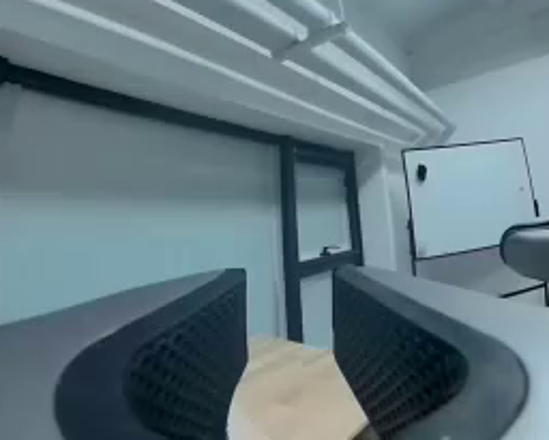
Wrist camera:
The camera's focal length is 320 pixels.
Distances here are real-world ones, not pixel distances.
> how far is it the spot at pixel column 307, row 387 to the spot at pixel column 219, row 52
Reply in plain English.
Around 1.38 meters.
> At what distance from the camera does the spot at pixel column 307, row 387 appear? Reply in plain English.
The spot at pixel column 307, row 387 sits about 0.94 meters away.
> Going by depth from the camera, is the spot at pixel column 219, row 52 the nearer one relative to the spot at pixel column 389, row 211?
yes
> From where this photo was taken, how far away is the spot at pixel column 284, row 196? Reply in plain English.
The spot at pixel column 284, row 196 sits about 2.13 meters away.
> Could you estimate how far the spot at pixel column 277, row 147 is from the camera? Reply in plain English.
2.18 meters from the camera.
